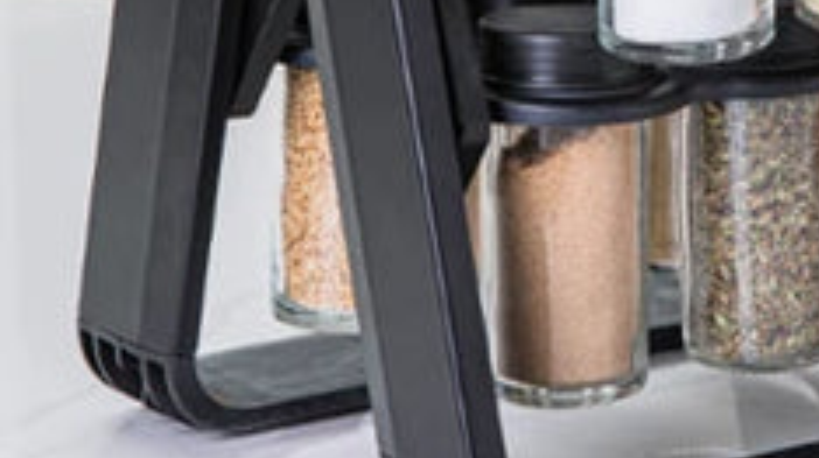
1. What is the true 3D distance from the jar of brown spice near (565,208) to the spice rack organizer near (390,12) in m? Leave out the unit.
0.08
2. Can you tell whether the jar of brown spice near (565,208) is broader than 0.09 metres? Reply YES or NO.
NO
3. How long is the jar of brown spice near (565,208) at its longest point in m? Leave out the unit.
0.10
